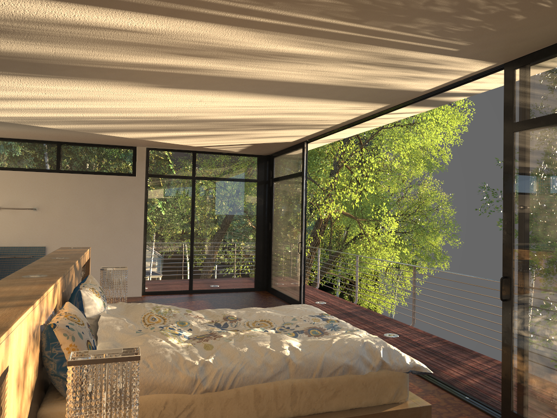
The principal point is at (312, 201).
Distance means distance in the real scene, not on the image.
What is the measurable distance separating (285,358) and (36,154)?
6.53 meters

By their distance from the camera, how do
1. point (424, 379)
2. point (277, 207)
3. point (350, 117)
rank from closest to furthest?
point (424, 379), point (350, 117), point (277, 207)

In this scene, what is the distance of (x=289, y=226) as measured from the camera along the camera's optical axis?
7704mm

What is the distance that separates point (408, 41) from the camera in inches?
99.2

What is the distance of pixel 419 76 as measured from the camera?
3452 millimetres

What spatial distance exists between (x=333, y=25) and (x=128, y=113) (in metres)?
1.98

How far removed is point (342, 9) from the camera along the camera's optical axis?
194 centimetres

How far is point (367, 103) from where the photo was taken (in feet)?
14.4

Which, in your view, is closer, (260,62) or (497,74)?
(260,62)

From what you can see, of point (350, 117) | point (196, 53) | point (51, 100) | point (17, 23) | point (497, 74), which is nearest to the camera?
point (17, 23)

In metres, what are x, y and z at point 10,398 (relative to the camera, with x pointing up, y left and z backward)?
(-0.69, 1.06, -1.69)

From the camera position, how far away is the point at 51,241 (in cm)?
748

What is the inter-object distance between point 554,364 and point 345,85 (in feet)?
7.41

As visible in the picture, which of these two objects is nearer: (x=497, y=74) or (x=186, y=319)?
(x=186, y=319)

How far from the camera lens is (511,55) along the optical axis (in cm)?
314

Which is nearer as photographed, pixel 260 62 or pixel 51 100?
pixel 260 62

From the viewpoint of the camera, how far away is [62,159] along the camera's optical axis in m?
7.64

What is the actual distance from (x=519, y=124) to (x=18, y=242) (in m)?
7.25

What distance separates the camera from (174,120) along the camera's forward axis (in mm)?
3988

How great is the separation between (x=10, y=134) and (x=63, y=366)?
14.0 ft

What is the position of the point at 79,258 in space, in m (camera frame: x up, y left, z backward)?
(-0.49, 2.04, -4.20)

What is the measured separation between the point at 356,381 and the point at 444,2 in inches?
81.0

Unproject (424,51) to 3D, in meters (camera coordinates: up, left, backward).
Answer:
(0.86, -0.65, -2.77)
